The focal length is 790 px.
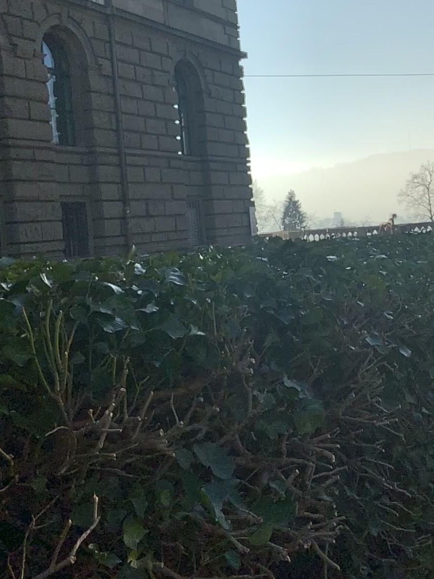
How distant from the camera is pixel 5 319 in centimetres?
117

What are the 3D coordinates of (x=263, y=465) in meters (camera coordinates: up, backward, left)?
(-0.37, -1.70, -0.10)

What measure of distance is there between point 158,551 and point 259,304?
0.60 meters

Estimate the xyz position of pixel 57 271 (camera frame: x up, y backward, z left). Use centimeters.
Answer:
(3, -128, 25)

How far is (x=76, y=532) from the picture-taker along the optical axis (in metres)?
1.28

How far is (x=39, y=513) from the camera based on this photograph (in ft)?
3.88

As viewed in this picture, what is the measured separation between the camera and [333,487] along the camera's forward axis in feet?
6.33

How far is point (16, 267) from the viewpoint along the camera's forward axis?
1259mm

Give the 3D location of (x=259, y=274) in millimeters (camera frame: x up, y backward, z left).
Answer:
(35, -1902, -101)

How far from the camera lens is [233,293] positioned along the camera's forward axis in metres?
1.72

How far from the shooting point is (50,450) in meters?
1.33

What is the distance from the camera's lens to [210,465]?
4.81 ft

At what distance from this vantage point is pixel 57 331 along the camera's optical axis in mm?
1228
